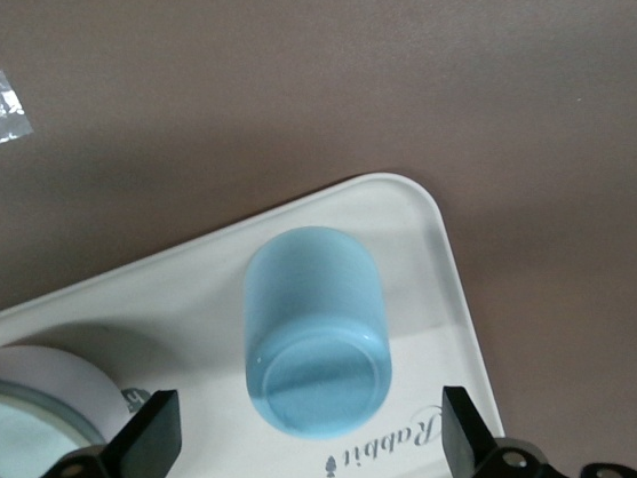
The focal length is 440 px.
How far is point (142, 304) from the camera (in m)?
0.240
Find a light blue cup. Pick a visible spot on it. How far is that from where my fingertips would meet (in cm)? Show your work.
Where the fingertips would meet: at (313, 396), depth ≈ 16.4 cm
Light blue cup: at (318, 356), depth ≈ 16.6 cm
Forward = object depth − fingertip depth = 16.6 − 16.4 = 0.2 cm
Right of the fingertips ≈ 0.2 cm
Down from the fingertips ≈ -1.5 cm
Total distance = √(forward² + right² + down²) = √(0.2² + 0.2² + (-1.5)²) = 1.5 cm
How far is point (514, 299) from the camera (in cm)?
26.6
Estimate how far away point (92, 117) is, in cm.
21.1
